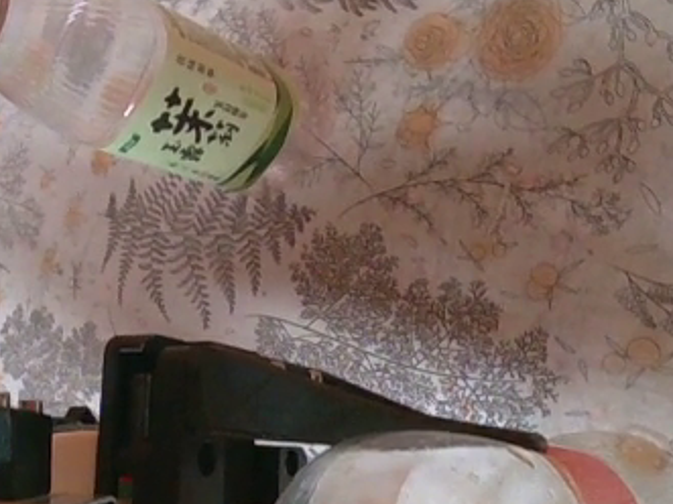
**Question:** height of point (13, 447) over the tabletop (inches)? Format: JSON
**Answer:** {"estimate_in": 9.3}

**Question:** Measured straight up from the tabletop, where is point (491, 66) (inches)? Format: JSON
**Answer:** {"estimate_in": 0.0}

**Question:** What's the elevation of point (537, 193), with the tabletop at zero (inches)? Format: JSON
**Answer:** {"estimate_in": 0.0}

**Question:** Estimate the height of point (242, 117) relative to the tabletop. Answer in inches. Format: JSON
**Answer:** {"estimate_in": 2.5}

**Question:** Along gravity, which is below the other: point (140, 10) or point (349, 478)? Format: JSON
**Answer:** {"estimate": "point (140, 10)"}

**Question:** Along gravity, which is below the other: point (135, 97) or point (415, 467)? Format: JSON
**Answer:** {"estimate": "point (135, 97)"}

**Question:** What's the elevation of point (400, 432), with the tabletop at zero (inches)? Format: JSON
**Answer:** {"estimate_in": 6.4}

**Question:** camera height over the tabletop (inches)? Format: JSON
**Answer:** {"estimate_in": 12.6}

